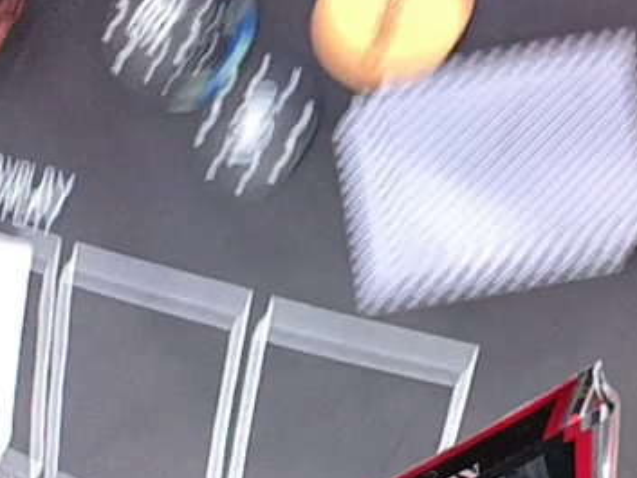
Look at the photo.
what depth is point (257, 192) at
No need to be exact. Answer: About 20 cm.
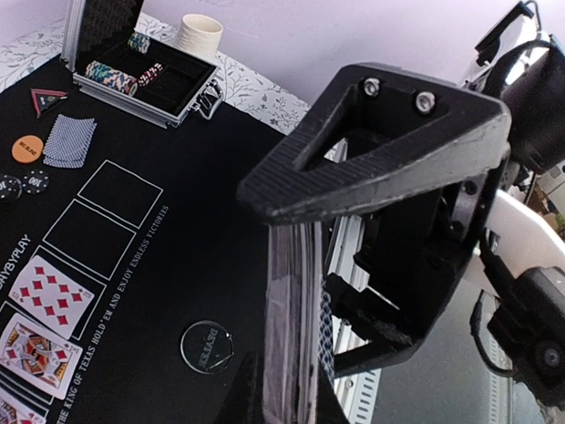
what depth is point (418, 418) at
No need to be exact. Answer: About 38 cm.
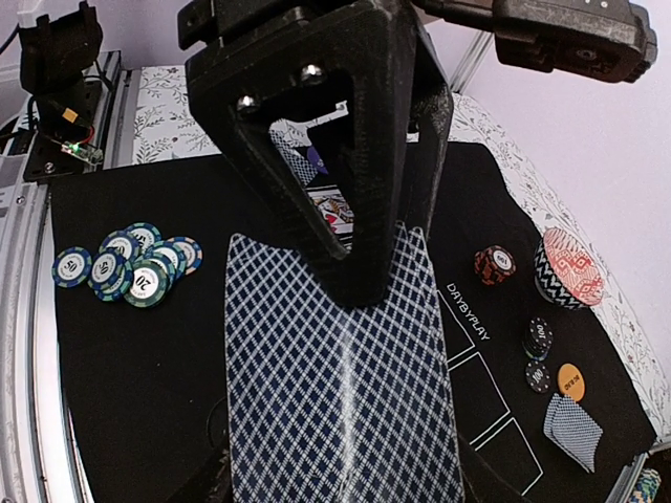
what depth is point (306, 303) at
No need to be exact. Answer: About 9 cm.
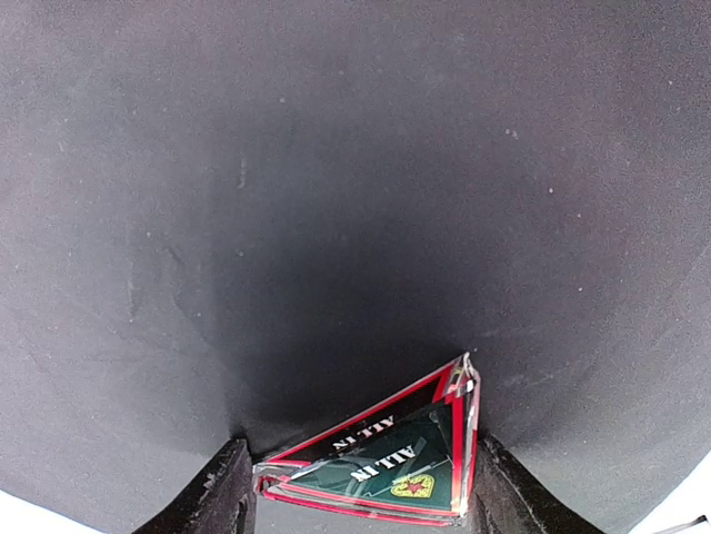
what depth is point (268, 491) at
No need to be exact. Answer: About 9 cm.
